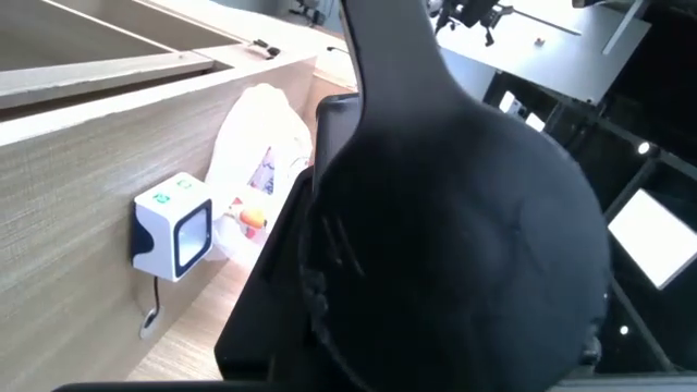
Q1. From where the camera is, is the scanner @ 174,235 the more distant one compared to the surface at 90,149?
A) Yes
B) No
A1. A

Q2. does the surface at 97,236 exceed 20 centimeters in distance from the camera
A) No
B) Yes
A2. B

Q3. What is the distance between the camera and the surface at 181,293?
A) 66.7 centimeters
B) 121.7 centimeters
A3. A

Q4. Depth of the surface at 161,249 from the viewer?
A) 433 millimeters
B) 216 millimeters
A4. A

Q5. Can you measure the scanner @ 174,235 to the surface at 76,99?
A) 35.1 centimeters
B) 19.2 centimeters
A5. B

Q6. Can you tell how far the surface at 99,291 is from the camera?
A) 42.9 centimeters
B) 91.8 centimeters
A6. A

